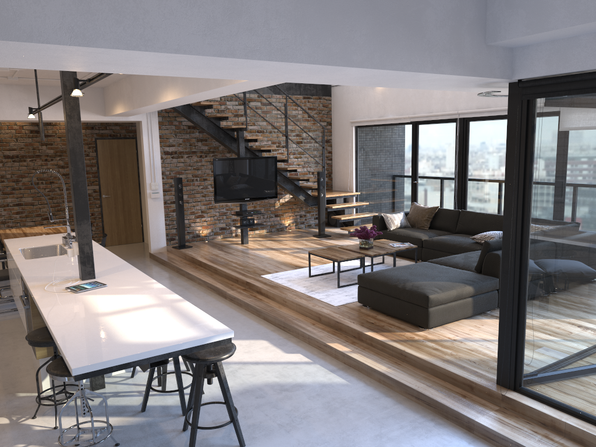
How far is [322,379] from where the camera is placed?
4.21 m

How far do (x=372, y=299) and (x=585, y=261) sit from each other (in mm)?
2436

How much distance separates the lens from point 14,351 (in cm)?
498

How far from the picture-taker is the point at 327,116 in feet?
34.9

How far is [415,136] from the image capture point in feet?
29.2

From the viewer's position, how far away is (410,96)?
8816 millimetres

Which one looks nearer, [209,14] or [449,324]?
[209,14]

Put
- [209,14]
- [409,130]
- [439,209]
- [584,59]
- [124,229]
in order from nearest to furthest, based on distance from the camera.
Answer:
[209,14] < [584,59] < [439,209] < [409,130] < [124,229]

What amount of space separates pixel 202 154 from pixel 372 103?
3.28m

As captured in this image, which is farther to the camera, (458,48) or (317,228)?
(317,228)

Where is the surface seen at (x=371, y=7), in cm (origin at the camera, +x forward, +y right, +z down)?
(248, 35, -108)

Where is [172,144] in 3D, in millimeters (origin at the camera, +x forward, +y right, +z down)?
(8945, -2174, -1505)

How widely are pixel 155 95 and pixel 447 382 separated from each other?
15.0 feet

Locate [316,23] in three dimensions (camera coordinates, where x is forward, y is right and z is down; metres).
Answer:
(2.33, 0.09, -0.94)

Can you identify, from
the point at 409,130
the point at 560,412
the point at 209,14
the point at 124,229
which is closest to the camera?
the point at 209,14

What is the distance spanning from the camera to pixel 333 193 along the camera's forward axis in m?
10.1

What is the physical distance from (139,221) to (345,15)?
8.88 meters

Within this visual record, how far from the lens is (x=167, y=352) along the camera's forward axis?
2605 mm

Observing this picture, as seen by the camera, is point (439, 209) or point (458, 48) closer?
point (458, 48)

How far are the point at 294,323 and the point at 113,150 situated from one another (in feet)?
21.4

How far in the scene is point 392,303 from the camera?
4.99 metres

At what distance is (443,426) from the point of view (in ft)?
11.4

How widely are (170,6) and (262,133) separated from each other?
7970 millimetres
